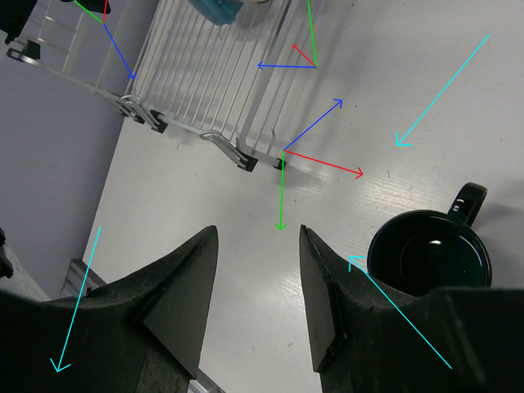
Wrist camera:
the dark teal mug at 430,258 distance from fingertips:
9 inches
